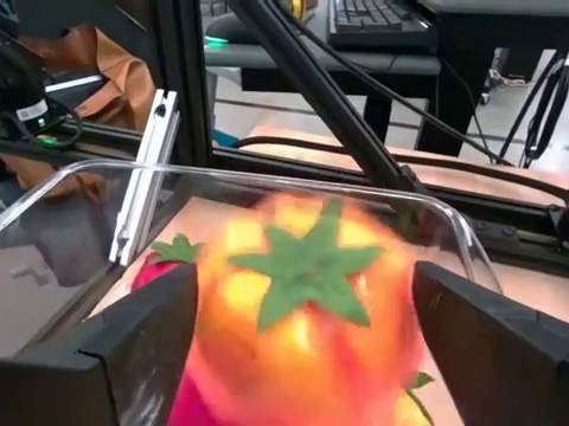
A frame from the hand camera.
3D dist the surface at column 391, row 305 to the orange-red pepper at column 308, row 296 - 0.024 meters
the surface at column 49, row 146–the surface at column 475, row 355 distance - 0.462 meters
depth to the orange-red pepper at column 308, row 296 - 0.101 meters
distance from camera to the surface at column 232, row 34 - 0.537 meters
depth at the surface at column 475, row 355 - 0.079 meters
